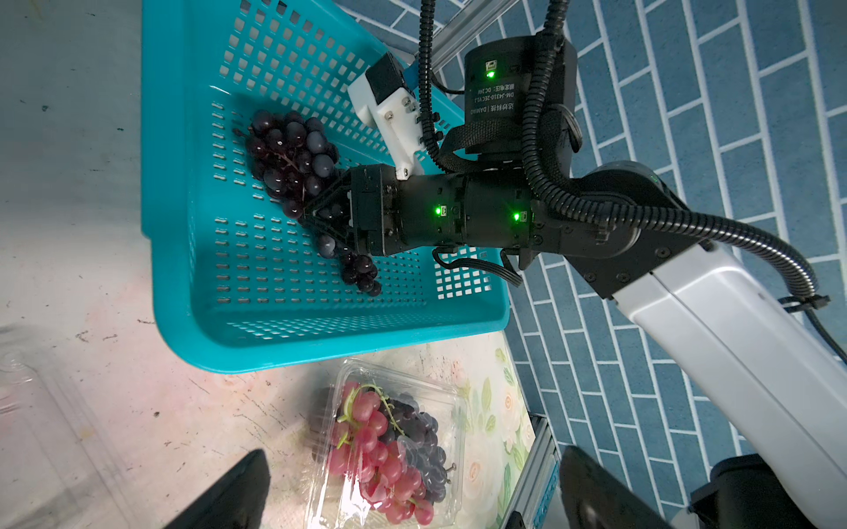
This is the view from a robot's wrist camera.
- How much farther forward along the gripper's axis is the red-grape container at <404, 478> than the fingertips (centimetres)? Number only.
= 9.9
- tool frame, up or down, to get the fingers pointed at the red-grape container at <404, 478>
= down
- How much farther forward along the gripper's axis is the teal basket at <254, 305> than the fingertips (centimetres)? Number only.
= 15.6
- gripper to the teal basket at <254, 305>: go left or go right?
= left
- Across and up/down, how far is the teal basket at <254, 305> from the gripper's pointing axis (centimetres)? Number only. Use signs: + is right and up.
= [-13.8, -4.4]
